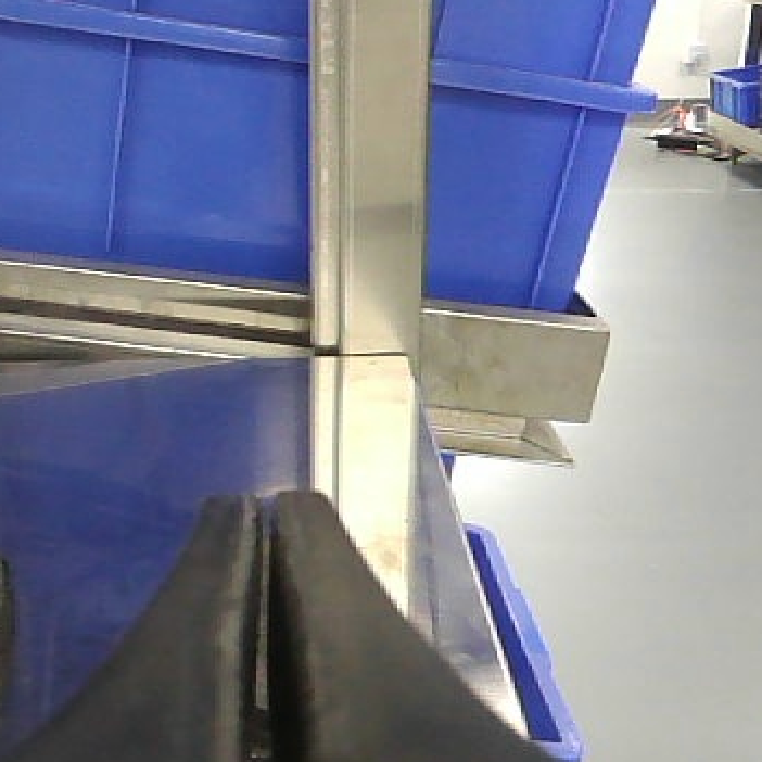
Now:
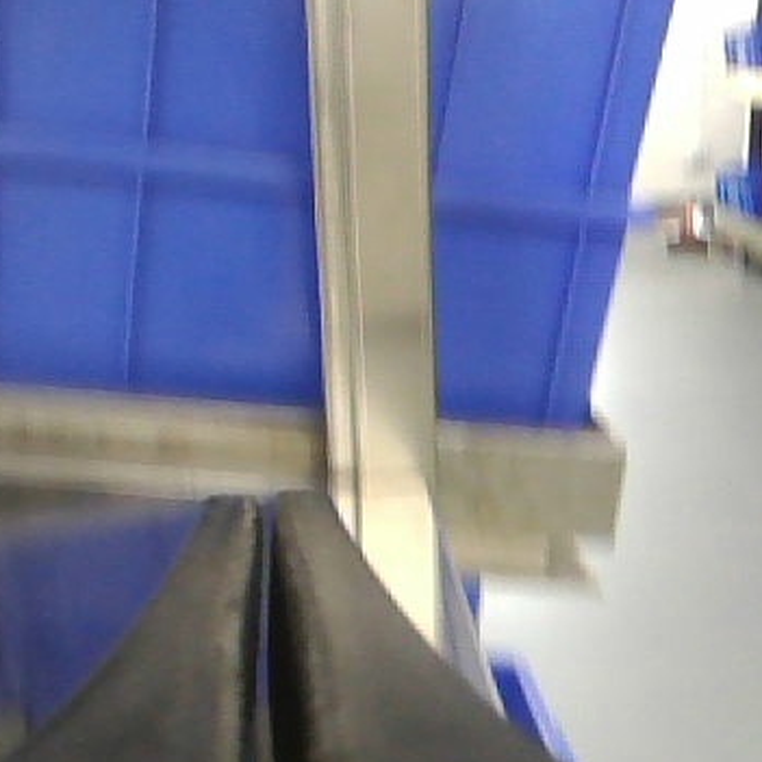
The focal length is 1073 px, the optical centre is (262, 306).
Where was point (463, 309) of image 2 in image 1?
[455, 189]
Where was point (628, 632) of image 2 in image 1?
[592, 521]
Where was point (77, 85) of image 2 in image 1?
out of view
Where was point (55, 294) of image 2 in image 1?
[38, 158]
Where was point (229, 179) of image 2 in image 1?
[221, 43]
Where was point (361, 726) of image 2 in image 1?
on the gripper
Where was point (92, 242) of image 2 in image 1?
[77, 104]
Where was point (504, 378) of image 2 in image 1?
[492, 262]
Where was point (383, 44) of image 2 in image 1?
out of view
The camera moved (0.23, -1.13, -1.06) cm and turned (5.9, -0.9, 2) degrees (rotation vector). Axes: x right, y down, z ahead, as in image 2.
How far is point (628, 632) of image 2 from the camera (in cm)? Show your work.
Same point in image 1: (592, 521)
Lens distortion: small
Without the rotation = (592, 521) rotated by (-5.9, 0.9, -2) degrees = (629, 628)
Parallax in y = 628 - 632 = -4 px, too small to triangulate
Depth ≈ 208.6 cm
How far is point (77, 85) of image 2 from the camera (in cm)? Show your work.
Same point in image 1: out of view, so can't triangulate
Depth ≈ 67.7 cm
